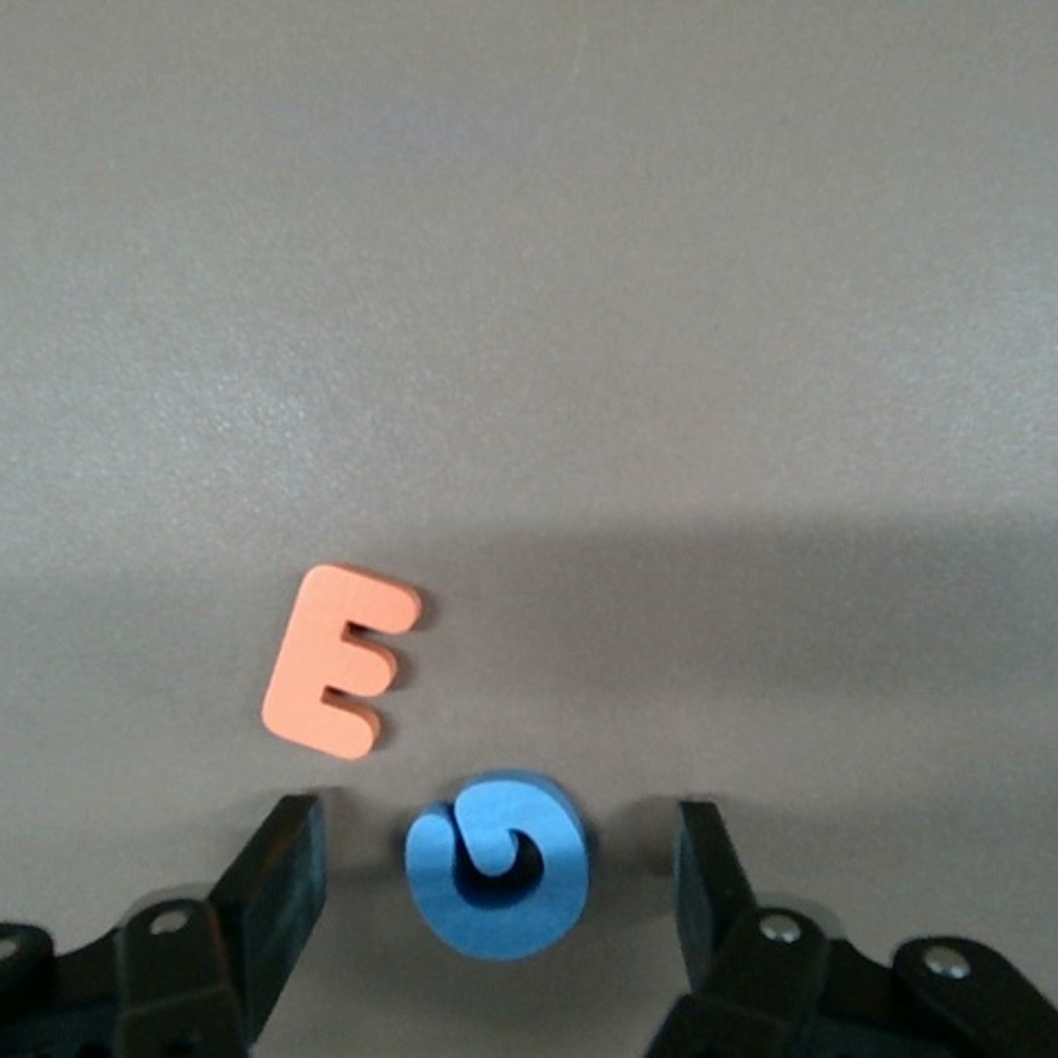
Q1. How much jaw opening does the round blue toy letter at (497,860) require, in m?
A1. Something like 0.032 meters.

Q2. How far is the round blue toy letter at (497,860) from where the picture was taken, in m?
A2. Roughly 0.149 meters.

